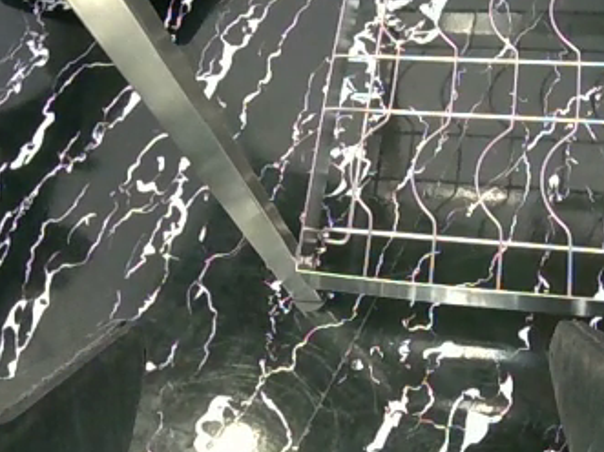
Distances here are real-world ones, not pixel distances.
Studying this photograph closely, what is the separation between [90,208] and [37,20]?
0.195m

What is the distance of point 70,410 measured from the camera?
113 millimetres

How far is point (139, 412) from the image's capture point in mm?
460

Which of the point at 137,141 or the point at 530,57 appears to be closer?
the point at 530,57

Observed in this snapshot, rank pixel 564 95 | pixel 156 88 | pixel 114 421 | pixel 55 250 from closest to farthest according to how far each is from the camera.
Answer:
pixel 114 421 → pixel 156 88 → pixel 564 95 → pixel 55 250

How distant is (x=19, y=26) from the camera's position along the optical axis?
0.622 metres

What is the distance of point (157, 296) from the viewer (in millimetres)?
490

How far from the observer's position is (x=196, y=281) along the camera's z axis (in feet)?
1.598

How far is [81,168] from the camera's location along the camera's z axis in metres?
0.547

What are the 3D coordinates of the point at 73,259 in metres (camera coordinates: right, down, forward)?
(-0.161, 0.024, 0.517)

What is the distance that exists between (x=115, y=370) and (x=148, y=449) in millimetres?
339

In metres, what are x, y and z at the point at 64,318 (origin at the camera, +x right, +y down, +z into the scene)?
(-0.162, 0.063, 0.500)

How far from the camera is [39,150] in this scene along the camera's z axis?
564mm

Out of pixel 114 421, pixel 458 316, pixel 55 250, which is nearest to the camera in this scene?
pixel 114 421

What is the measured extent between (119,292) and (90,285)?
0.077ft

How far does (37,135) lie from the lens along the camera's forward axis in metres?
0.570

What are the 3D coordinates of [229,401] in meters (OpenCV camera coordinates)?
(-0.045, 0.110, 0.449)

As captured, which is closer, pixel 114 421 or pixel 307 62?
pixel 114 421

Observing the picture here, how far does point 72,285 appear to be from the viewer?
509mm

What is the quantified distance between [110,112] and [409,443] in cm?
33.6

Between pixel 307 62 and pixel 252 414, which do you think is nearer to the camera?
pixel 252 414

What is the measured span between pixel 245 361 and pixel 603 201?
24.9 cm

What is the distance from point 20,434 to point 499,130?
428 millimetres
